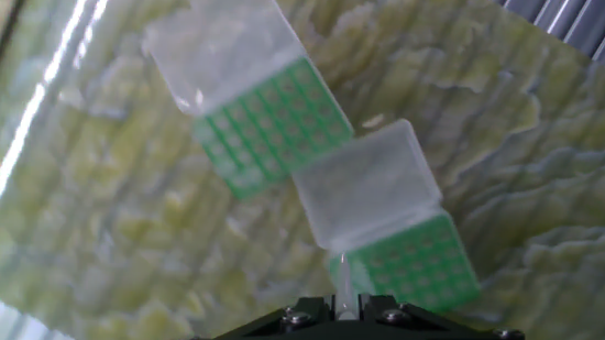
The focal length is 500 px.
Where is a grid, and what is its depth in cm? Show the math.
Pixel: (282, 124)
Edges: (213, 164), (331, 94)
Apparent size = √((331 − 213)² + (164 − 94)²) = 137 px
Actual size ≈ 12.3 cm
Distance = focal length × actual size / apparent size = 500 × 12.3 / 137 = 44.9 cm
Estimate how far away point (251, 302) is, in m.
0.611
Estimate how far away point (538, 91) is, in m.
0.569
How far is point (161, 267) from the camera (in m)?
0.604
